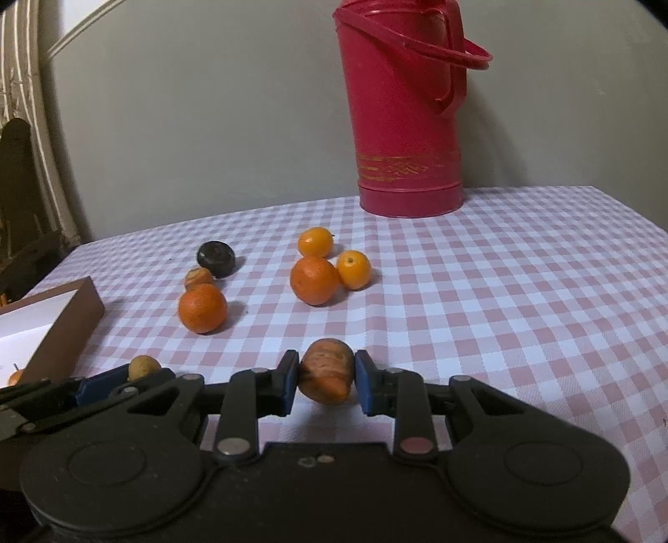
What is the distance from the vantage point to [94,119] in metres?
0.465

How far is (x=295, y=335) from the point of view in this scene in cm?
21.7

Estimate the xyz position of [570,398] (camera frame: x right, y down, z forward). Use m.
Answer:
(0.135, 0.065, 0.124)

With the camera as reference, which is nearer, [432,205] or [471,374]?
[471,374]

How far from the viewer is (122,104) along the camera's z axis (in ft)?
1.473

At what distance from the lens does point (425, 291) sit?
237mm

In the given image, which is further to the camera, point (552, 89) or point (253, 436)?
point (552, 89)

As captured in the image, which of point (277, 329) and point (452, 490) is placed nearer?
point (452, 490)

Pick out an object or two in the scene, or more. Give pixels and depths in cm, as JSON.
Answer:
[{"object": "wrinkled orange-brown fruit", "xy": [326, 371], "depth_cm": 12.3}]

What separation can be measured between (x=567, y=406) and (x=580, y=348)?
0.051 m

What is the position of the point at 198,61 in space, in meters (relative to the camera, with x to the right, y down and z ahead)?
(-0.222, -0.382, 0.405)

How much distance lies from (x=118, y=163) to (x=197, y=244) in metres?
0.340

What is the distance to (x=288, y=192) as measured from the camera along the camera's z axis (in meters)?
0.517

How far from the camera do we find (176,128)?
47.4 centimetres

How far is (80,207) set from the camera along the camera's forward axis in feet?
1.908

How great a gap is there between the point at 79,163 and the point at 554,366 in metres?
0.877

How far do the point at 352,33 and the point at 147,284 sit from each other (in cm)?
38.5

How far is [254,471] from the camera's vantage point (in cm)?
4.9
